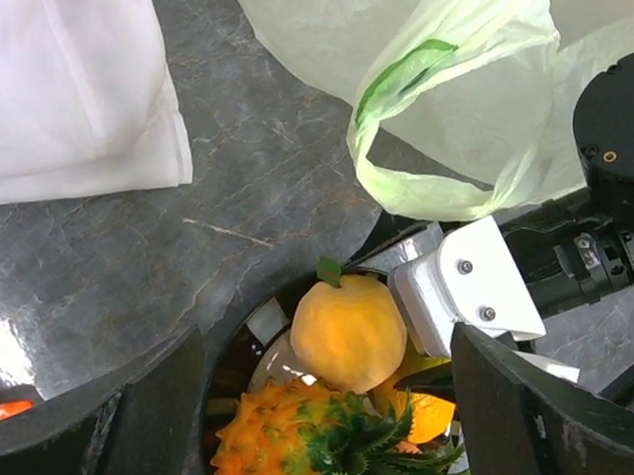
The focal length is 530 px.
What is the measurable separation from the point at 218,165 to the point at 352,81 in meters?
0.118

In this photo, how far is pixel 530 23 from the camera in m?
0.193

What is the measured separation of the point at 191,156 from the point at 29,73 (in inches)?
4.25

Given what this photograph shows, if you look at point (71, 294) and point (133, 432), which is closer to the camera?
point (133, 432)

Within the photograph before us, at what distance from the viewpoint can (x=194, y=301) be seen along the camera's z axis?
1.214 feet

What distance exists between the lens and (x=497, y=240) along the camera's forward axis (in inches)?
8.15

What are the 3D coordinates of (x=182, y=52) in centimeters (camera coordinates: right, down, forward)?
(-9.2, -12.6, 37.2)

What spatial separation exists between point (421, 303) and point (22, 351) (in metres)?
0.255

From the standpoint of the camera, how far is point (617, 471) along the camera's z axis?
6.2 cm

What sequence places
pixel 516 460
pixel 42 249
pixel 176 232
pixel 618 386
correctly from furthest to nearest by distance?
pixel 618 386 → pixel 176 232 → pixel 42 249 → pixel 516 460

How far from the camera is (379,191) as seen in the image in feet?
0.707

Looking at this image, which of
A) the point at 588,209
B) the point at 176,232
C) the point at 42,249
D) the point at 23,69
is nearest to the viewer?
the point at 588,209

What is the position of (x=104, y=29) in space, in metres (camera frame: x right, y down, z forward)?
(-0.125, -0.123, 0.322)

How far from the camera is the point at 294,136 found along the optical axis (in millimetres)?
407

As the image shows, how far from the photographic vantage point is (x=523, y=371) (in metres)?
0.106

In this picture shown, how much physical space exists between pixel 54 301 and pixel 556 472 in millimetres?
323

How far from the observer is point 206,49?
14.97 inches

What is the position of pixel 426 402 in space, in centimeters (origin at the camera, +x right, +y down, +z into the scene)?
(7.9, 12.0, 37.6)

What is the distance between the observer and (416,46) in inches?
7.07

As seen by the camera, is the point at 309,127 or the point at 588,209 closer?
the point at 588,209

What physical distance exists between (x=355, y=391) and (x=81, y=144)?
0.224 m

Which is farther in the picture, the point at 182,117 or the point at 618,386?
the point at 618,386

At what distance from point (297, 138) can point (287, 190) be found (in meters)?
0.040
